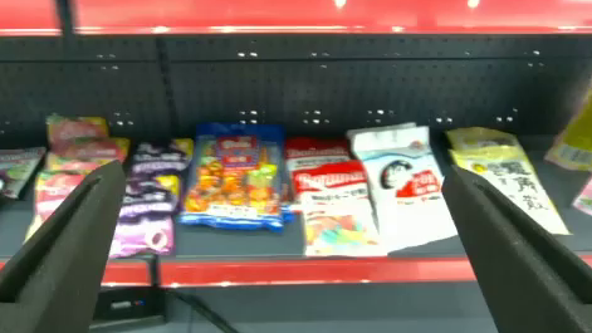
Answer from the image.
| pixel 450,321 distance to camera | 98.3 cm |
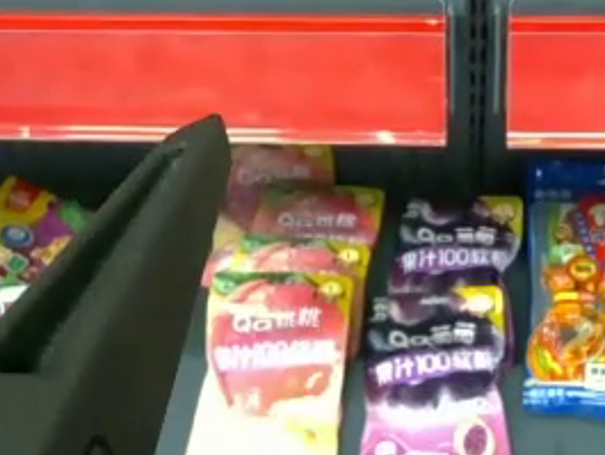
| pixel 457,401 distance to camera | 53.6 cm |
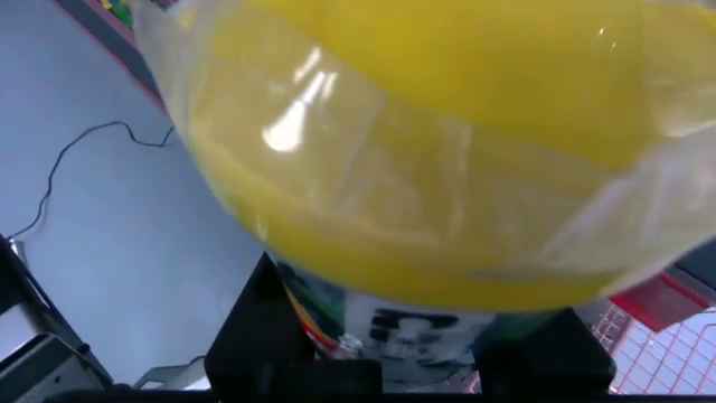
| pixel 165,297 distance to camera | 123.7 cm |
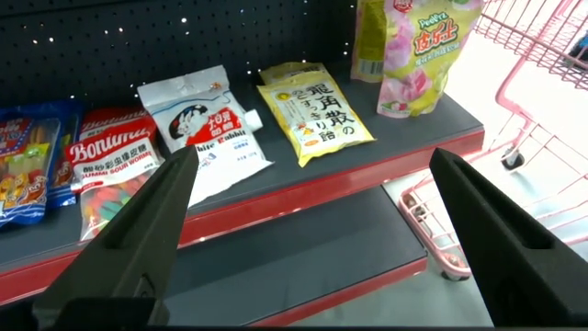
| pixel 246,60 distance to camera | 57.7 cm |
